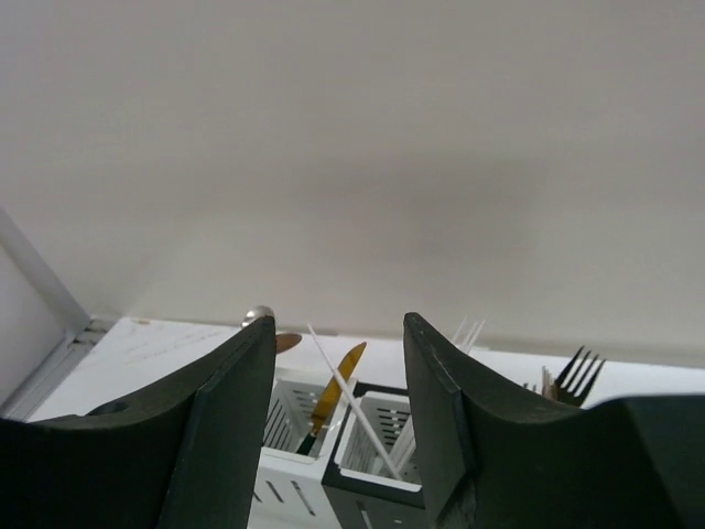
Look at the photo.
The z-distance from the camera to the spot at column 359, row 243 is fifty-five centimetres.
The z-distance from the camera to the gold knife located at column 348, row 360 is forty-two centimetres.
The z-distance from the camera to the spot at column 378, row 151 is forty-six centimetres.
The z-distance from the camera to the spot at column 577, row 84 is thirty-eight centimetres.
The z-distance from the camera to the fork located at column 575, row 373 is thirty-six centimetres.
